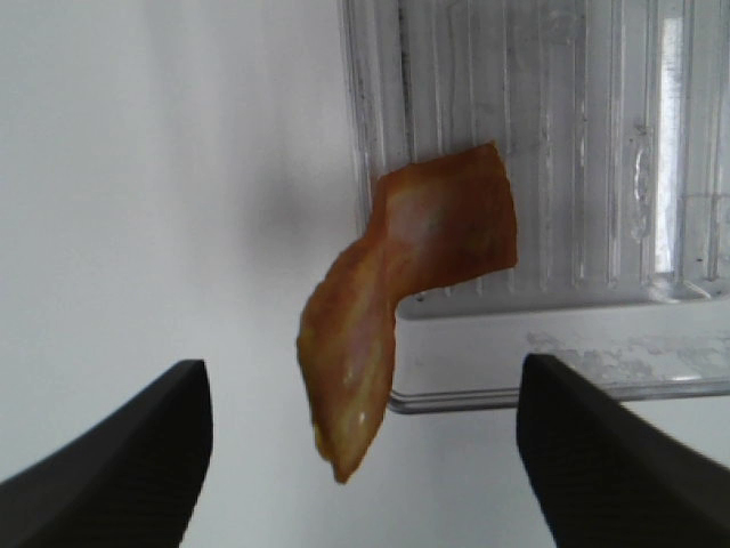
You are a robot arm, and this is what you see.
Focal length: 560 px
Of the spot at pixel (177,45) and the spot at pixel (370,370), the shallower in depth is the spot at pixel (370,370).
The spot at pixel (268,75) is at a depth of 7.2 inches.
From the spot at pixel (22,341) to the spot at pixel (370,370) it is 5.8 inches.
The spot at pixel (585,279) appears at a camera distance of 7.7 inches.
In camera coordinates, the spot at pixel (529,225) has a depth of 7.6 inches.
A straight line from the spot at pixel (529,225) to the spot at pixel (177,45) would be 5.1 inches long.
